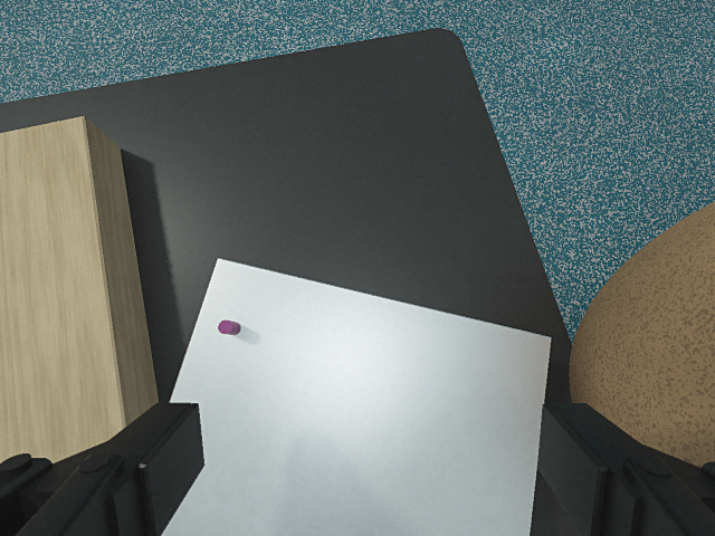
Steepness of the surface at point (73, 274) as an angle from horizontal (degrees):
0
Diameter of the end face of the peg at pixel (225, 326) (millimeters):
5
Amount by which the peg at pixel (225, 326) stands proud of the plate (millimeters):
11
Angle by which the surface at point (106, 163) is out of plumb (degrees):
0
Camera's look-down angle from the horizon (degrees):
77
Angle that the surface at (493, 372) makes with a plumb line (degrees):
90
